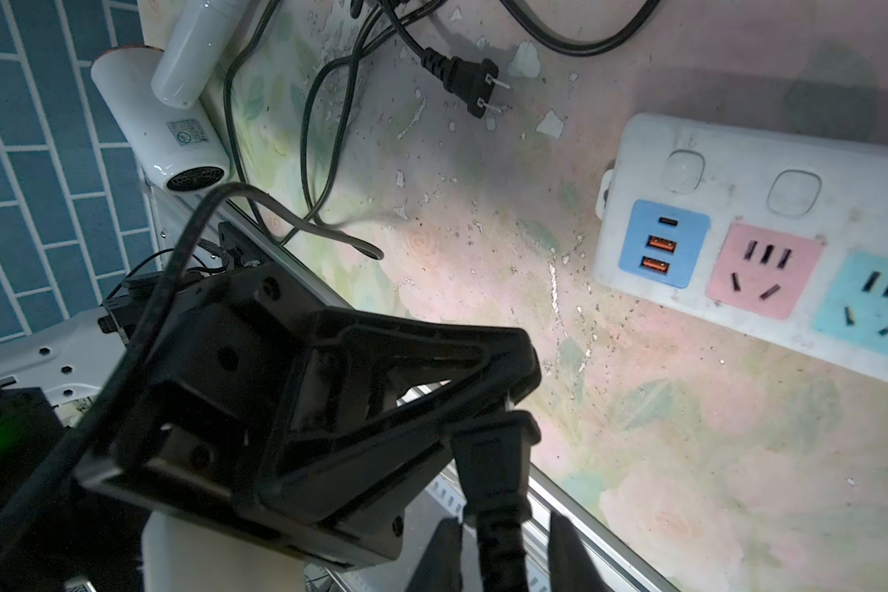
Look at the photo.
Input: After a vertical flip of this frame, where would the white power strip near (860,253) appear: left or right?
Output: right
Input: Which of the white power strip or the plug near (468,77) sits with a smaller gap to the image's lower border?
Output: the white power strip
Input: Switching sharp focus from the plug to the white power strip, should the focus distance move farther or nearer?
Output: nearer
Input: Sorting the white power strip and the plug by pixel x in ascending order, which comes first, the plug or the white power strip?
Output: the plug
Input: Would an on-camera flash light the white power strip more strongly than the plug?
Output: yes
